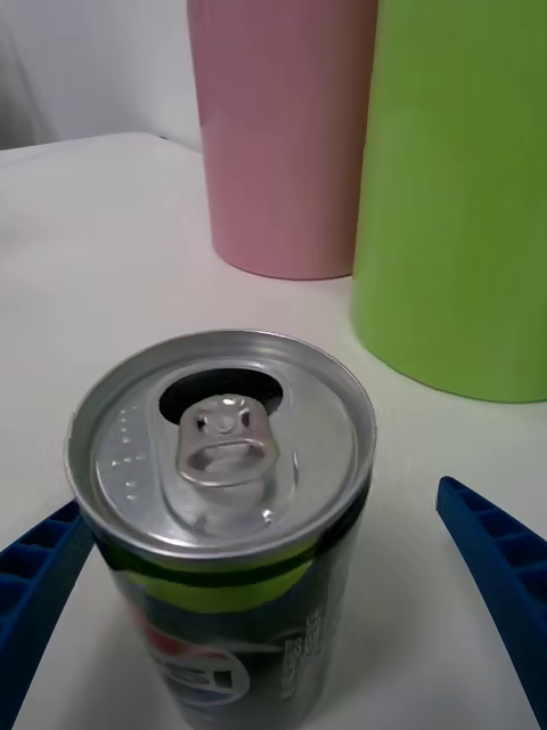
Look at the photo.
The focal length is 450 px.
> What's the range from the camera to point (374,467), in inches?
8 in.
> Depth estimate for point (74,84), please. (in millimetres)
932 mm.
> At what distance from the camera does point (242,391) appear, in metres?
0.09 m.
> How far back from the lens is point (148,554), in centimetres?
6 cm.
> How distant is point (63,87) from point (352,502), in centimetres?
123 cm.
